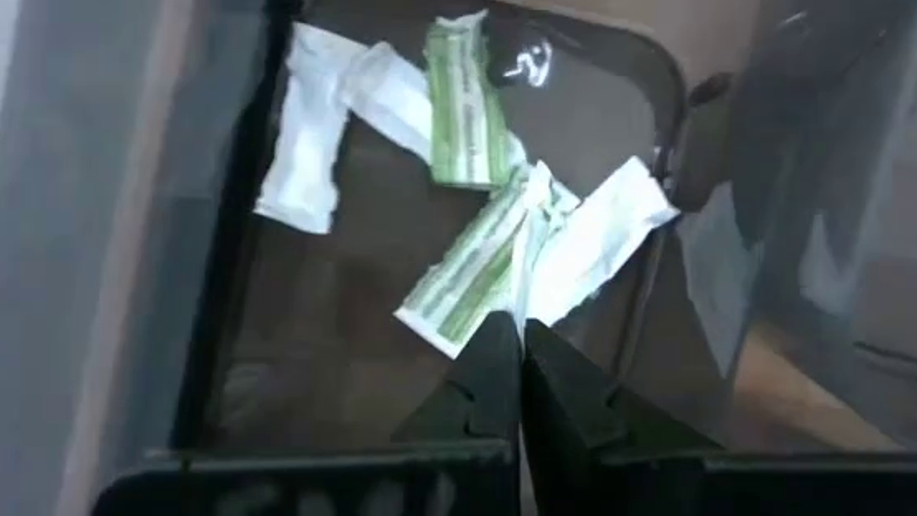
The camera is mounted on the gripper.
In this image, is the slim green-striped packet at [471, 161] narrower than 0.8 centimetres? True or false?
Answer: False
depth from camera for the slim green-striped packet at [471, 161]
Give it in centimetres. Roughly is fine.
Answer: 16 centimetres
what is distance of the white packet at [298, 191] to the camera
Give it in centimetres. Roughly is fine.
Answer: 16 centimetres
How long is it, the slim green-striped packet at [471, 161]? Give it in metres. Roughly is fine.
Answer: 0.05 metres
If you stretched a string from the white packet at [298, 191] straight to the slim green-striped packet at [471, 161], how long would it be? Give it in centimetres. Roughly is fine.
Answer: 5 centimetres
